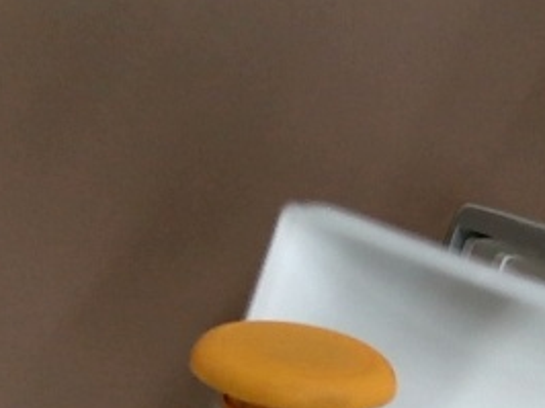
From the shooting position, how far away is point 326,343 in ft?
0.53

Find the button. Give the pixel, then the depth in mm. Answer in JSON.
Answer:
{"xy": [289, 368], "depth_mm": 150}

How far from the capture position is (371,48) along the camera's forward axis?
0.44 m

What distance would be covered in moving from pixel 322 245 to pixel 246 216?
8.77 inches

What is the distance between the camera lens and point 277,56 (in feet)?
1.42

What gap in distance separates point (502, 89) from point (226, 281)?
0.19 m

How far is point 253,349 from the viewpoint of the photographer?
0.16m

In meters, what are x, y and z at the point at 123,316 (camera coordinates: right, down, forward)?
(-0.083, 0.063, 0.445)

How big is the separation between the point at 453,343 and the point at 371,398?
0.296 ft

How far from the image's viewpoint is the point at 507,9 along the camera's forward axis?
438 millimetres

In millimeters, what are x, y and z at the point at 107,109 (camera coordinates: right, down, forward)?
(-87, -50, 430)

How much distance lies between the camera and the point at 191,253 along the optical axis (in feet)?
1.46

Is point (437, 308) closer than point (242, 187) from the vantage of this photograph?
Yes

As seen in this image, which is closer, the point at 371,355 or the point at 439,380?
the point at 371,355

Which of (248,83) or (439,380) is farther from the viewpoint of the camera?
(248,83)

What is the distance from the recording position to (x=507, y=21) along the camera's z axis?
43.9cm

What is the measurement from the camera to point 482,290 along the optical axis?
0.22 meters

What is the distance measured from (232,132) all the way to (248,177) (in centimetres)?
2.6
